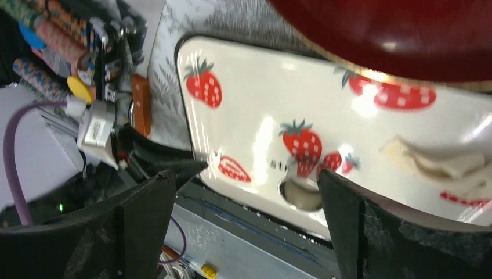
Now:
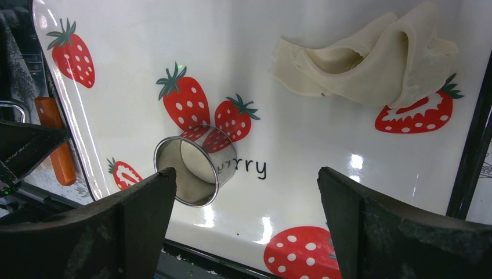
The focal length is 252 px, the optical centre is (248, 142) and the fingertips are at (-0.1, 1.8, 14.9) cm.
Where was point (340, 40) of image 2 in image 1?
[441, 162]
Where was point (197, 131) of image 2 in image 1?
[309, 164]
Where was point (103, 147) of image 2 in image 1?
[213, 145]
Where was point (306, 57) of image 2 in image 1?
[413, 160]
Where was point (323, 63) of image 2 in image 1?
[423, 167]
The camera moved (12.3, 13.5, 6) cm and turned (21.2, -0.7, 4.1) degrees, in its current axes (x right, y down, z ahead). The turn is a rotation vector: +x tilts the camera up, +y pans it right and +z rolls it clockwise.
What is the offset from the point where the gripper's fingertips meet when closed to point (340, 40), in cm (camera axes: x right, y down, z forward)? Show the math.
Same point in image 1: (441, 162)
Lens distortion: small
Corrected for the turn = (441, 162) rotated by (-21.2, 0.7, -4.1) degrees = (469, 248)
Parallax in y = 248 - 40 = 208 px
Pixels from centre = 248 - 142 = 106 px
Depth = (focal length × move down - pixels from centre × move ahead) / parallax = (252 × 13.5 - 106 × 6) / 208 = (3402 - 636) / 208 = 2766 / 208 = 13.3 cm
Right of the camera = (x - centre x) × depth / focal length = (340 - 248) × 13.3 / 252 = 4.9 cm
Down from the camera = (y - centre y) × depth / focal length = (40 - 142) × 13.3 / 252 = -5.4 cm
From the fingertips = (right, down, depth) - fingertips = (4.9, -5.4, 13.3) - (-0.1, 1.8, 14.9) = (5.0, -7.2, -1.6) cm
Between the fingers? no
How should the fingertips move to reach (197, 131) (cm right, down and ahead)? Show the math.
Same point in image 1: (309, 164)
Lens distortion: small
Corrected for the turn = (309, 164) rotated by (-21.2, 0.7, -4.1) degrees = (324, 261)
Parallax in y = 261 - 131 = 130 px
Pixels from centre = 261 - 142 = 119 px
Depth = (focal length × move down - pixels from centre × move ahead) / parallax = (252 × 13.5 - 119 × 6) / 130 = (3402 - 714) / 130 = 2688 / 130 = 20.7 cm
Right of the camera = (x - centre x) × depth / focal length = (197 - 248) × 20.7 / 252 = -4.2 cm
Down from the camera = (y - centre y) × depth / focal length = (131 - 142) × 20.7 / 252 = -0.9 cm
From the fingertips = (right, down, depth) - fingertips = (-4.2, -0.9, 20.7) - (-0.1, 1.8, 14.9) = (-4.1, -2.7, 5.8) cm
Between the fingers? no
